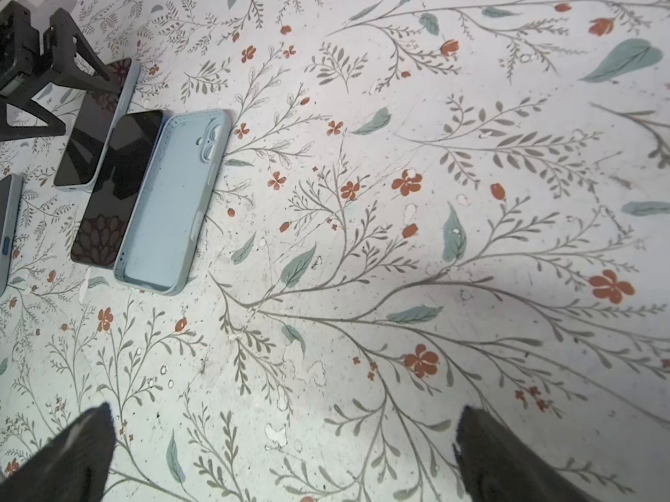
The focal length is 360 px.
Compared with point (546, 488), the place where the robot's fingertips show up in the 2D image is higher.
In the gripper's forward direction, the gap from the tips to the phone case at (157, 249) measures 19.4 centimetres.
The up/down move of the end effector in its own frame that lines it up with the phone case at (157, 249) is 6.1 centimetres down.
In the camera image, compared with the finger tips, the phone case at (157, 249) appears higher.
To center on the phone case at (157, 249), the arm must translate left.
